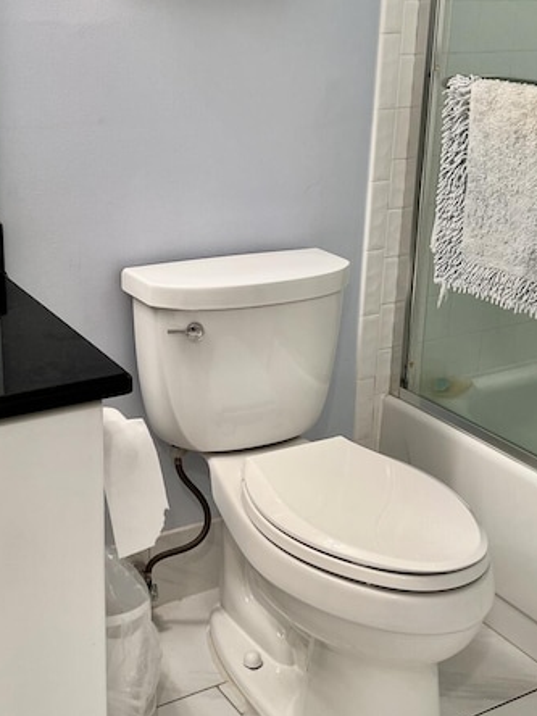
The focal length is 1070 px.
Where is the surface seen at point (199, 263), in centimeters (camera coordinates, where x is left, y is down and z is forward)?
(13, -18, 200)

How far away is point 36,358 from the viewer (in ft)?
4.63

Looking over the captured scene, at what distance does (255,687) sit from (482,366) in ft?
2.54

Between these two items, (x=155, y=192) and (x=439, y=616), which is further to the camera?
(x=155, y=192)

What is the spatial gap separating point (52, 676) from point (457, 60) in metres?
1.38

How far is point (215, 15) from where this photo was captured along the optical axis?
1937mm

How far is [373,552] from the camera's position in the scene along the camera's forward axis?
5.39ft

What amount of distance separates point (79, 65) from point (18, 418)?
0.78 m

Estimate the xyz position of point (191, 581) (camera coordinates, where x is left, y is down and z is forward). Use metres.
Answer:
(0.16, 0.47, 2.27)

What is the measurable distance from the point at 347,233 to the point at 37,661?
1142 mm

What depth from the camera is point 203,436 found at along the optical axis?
1.97m

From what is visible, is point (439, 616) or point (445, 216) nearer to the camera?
point (439, 616)

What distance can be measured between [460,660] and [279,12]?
1.29 m

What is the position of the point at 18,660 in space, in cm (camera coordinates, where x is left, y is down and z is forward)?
(33, 40, 143)

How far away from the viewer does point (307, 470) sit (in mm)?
1880

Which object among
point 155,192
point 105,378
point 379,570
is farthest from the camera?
point 155,192

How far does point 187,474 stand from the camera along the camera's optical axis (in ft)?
7.16

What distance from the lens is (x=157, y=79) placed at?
6.28 feet

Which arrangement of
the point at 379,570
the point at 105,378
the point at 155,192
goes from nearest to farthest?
the point at 105,378
the point at 379,570
the point at 155,192

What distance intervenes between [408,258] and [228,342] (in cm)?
58

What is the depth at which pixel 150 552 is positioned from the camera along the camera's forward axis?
7.21 feet

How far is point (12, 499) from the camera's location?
1.35m
